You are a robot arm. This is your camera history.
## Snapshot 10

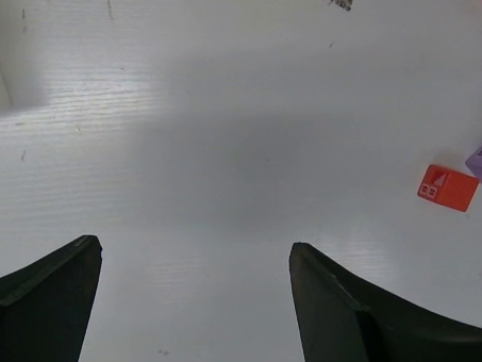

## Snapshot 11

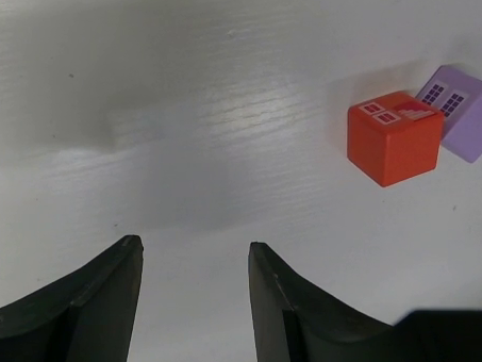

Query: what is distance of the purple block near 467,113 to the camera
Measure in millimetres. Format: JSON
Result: {"value_mm": 192}
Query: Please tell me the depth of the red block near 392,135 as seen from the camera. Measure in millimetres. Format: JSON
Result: {"value_mm": 183}
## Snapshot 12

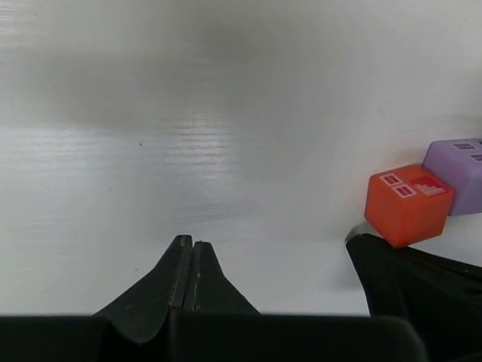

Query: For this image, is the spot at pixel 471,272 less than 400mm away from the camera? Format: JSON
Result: {"value": true}
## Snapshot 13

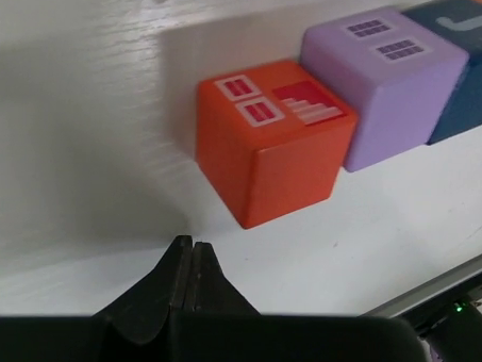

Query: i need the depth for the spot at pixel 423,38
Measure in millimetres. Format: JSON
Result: {"value_mm": 112}
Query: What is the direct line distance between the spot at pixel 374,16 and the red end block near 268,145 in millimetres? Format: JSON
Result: {"value_mm": 56}
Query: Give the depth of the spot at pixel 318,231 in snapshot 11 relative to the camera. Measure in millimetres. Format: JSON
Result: {"value_mm": 240}
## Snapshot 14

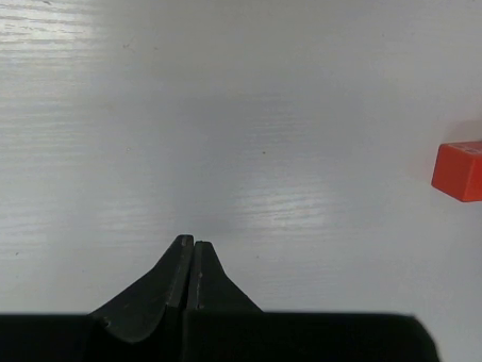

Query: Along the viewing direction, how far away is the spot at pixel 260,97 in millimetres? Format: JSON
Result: {"value_mm": 238}
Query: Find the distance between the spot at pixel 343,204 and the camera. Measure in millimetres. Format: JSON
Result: {"value_mm": 279}
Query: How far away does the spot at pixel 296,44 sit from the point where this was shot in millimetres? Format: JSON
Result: {"value_mm": 234}
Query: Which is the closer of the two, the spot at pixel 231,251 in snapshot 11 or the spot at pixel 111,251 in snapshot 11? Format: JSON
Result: {"value": "spot at pixel 111,251 in snapshot 11"}
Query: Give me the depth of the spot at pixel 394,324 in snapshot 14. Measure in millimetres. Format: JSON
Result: {"value_mm": 35}
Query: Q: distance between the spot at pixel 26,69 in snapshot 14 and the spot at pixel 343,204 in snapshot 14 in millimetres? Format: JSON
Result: {"value_mm": 202}
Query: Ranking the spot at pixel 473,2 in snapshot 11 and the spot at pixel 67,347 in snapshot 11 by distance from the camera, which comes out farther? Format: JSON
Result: {"value": "spot at pixel 473,2 in snapshot 11"}
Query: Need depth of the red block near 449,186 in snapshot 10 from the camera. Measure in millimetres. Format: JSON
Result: {"value_mm": 355}
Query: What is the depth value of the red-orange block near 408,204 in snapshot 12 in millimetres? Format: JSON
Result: {"value_mm": 206}
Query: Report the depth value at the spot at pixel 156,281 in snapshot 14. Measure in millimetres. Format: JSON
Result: {"value_mm": 100}
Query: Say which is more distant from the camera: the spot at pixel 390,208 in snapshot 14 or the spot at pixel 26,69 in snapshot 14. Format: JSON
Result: {"value": "spot at pixel 390,208 in snapshot 14"}
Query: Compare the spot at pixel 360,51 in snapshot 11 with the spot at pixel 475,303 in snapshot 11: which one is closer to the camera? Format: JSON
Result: {"value": "spot at pixel 360,51 in snapshot 11"}
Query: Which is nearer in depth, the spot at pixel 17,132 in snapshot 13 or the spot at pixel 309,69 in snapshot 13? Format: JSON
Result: {"value": "spot at pixel 17,132 in snapshot 13"}
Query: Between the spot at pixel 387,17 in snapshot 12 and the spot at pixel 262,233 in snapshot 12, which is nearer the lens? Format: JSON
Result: {"value": "spot at pixel 387,17 in snapshot 12"}
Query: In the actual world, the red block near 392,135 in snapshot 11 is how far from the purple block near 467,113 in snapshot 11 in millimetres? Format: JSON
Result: {"value_mm": 38}
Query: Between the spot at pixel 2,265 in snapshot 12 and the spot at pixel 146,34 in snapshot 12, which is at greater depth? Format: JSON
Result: {"value": "spot at pixel 2,265 in snapshot 12"}
